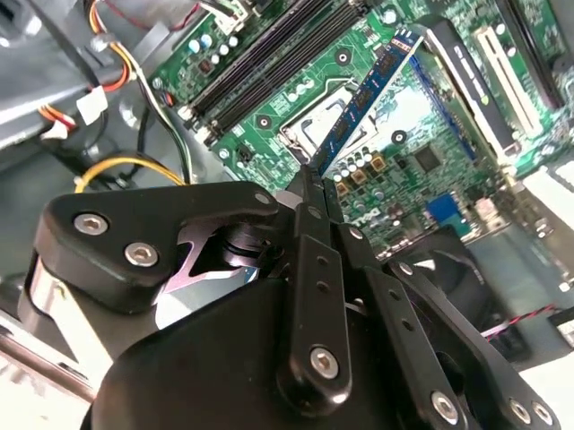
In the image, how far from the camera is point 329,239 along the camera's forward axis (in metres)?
0.113

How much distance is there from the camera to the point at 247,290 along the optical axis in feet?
0.273

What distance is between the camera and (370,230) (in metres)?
0.324

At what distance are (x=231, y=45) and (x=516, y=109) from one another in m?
0.204

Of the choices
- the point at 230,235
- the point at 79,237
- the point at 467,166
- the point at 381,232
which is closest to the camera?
the point at 79,237

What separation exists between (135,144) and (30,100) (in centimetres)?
14.3

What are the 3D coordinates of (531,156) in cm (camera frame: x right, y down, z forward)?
(19.4, -4.4, 27.8)

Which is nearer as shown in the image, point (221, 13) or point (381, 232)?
point (221, 13)

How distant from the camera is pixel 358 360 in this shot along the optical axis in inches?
3.07

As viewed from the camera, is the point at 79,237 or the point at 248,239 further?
the point at 248,239

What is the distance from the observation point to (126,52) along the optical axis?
0.246 m

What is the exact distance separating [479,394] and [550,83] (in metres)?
0.245

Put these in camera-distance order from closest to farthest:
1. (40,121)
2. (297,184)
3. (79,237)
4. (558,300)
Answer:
(79,237) → (297,184) → (558,300) → (40,121)

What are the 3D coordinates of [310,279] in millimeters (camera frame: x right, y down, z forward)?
(6, 16, 85)

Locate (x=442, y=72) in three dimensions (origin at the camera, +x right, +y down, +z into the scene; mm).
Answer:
(83, -74, 186)

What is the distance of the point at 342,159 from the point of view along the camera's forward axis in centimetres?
28.8

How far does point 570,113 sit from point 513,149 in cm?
10.0

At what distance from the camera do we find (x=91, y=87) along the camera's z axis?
208 mm

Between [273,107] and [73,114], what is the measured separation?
14.2 cm

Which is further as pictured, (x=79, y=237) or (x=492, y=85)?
(x=492, y=85)

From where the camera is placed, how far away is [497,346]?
0.189 m

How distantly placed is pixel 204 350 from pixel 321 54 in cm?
23.4

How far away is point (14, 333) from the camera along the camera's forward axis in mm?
196
